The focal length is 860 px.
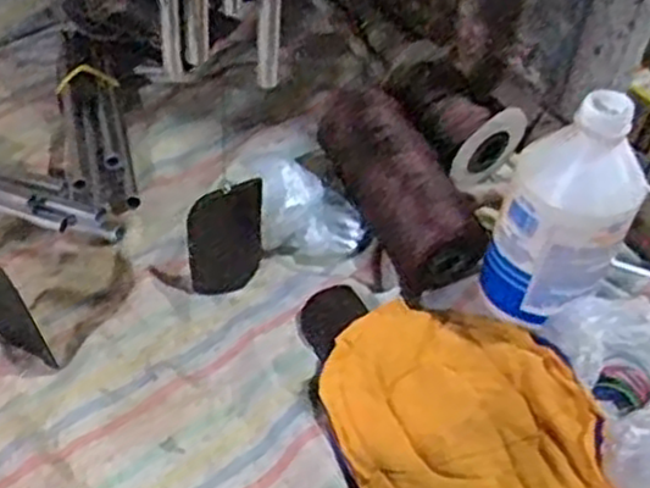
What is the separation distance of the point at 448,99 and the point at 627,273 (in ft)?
0.569

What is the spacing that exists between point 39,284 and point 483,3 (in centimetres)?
38.4

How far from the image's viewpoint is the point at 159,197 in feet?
2.122

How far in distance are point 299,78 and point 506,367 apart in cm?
32.0

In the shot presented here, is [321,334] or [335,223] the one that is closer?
[321,334]

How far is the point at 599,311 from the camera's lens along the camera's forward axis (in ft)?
1.787

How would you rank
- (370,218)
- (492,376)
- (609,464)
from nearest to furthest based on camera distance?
(609,464) < (492,376) < (370,218)

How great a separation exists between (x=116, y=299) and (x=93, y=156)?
0.142 metres

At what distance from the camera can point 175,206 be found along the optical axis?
2.112 feet

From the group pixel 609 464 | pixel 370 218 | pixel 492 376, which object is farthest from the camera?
pixel 370 218

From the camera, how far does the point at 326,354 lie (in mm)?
546

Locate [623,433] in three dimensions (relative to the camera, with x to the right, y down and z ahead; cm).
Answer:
(16.1, 10.5, 50.0)

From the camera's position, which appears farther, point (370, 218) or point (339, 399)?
point (370, 218)

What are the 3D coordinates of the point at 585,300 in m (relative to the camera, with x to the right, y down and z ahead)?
(0.156, 0.036, 0.558)

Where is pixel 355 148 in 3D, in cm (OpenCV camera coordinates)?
(1.9, -6.8, 63.6)

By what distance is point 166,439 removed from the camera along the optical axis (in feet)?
1.642

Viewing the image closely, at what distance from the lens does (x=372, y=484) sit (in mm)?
489

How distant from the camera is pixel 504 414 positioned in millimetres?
539

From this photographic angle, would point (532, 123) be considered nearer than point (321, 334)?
No

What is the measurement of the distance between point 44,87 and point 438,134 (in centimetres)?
34.5

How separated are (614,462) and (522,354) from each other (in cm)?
8.8

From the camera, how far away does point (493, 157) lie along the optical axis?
2.135 ft

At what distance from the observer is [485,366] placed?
1.839ft
